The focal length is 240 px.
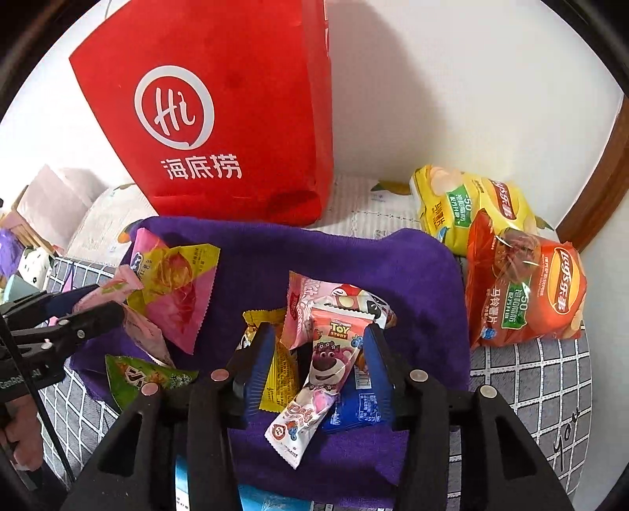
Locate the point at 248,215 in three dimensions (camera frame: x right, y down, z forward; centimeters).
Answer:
(-7.3, -5.4, 23.9)

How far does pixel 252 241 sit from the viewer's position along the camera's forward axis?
219 millimetres

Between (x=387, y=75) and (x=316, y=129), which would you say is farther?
(x=387, y=75)

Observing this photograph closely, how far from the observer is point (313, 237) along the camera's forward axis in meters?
0.21

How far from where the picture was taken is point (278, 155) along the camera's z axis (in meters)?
0.17

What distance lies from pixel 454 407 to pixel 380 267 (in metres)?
0.15

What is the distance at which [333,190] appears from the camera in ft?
0.96

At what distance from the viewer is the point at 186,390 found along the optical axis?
68mm

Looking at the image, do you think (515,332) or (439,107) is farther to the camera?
(439,107)

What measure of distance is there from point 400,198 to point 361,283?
139 millimetres

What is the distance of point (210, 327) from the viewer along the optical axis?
0.20 metres

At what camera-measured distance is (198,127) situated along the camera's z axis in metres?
0.15

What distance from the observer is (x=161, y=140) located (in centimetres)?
16.2

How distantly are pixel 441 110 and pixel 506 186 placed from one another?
0.391 ft

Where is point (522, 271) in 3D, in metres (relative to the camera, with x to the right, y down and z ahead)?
(0.171, 0.004, 0.152)

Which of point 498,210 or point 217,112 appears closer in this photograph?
point 217,112

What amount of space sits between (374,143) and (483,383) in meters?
0.29

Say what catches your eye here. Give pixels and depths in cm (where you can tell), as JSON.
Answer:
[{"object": "purple towel", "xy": [393, 267], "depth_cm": 20.1}, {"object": "grid-patterned cloth", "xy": [531, 374]}]
